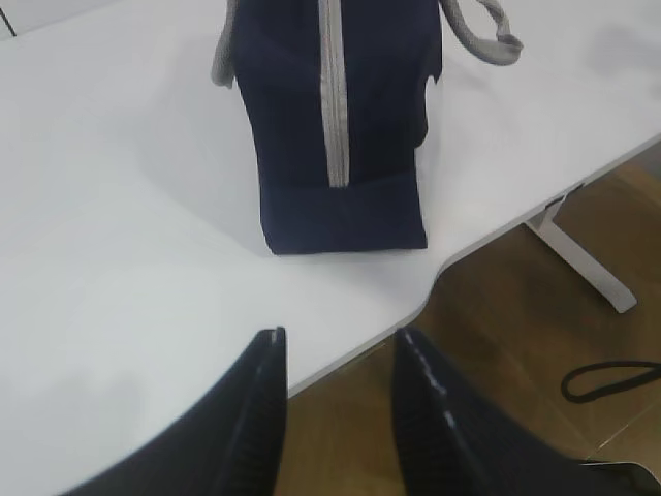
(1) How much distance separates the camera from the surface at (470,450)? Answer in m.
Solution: ~0.071 m
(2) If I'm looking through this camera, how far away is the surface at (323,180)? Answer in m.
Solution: ~0.354 m
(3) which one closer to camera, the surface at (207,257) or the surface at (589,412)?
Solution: the surface at (207,257)
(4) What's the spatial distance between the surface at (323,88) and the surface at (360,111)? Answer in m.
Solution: ~0.028 m
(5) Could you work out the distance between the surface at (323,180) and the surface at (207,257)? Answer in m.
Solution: ~0.154 m
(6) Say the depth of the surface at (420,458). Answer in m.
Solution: ~0.092 m
